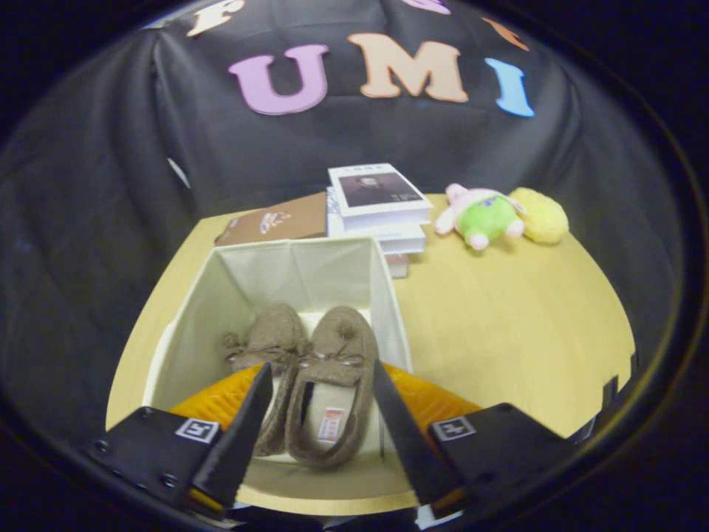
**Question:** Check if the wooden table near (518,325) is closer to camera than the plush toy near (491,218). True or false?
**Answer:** True

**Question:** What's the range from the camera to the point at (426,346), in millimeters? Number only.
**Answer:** 328

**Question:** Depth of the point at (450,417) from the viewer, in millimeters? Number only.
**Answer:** 73

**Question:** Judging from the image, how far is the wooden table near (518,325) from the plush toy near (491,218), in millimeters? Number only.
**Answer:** 246

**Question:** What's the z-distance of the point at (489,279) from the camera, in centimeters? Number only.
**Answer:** 42.0

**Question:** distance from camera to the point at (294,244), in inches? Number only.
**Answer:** 10.4

